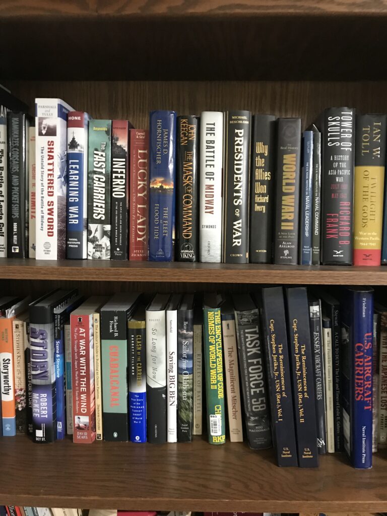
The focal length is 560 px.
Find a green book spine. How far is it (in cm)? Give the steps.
Location: (214, 376)
Endpoints: (211, 309), (216, 443)
Apparent size = √((216 − 211)² + (443 − 309)²) = 134 px
Actual size ≈ 22.5 cm
Distance = focal length × actual size / apparent size = 560 × 22.5 / 134 = 94.0 cm
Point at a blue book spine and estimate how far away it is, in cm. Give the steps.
Location: (162, 185)
Endpoints: (160, 260), (163, 111)
Apparent size = √((163 − 160)² + (260 − 111)²) = 149 px
Actual size ≈ 24.0 cm
Distance = focal length × actual size / apparent size = 560 × 24.0 / 149 = 90.2 cm
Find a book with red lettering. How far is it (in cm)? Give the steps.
Location: (84, 370)
Endpoints: (82, 442), (89, 298)
Apparent size = √((89 − 82)² + (442 − 298)²) = 144 px
Actual size ≈ 24.1 cm
Distance = focal length × actual size / apparent size = 560 × 24.1 / 144 = 93.7 cm
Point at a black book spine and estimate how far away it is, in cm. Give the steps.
Location: (302, 377)
Endpoints: (296, 288), (309, 467)
Apparent size = √((309 − 296)² + (467 − 288)²) = 179 px
Actual size ≈ 28.4 cm
Distance = focal length × actual size / apparent size = 560 × 28.4 / 179 = 88.8 cm
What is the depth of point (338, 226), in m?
0.892
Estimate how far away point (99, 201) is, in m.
0.933
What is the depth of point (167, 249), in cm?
91.3
